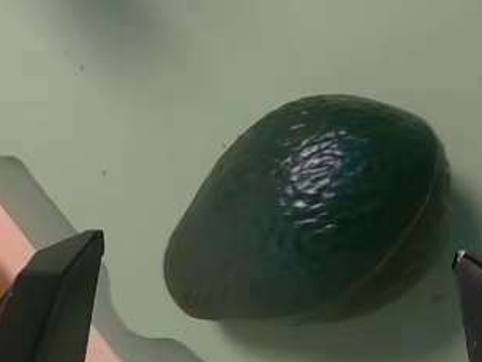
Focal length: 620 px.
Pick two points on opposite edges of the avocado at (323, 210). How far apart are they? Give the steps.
Actual span ~ 6.7 cm
Opposite edges: (187, 210), (449, 210)
Apparent span = 449 - 187 = 262 px
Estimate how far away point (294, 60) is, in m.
0.20
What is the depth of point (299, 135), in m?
0.14
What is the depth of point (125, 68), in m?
0.23
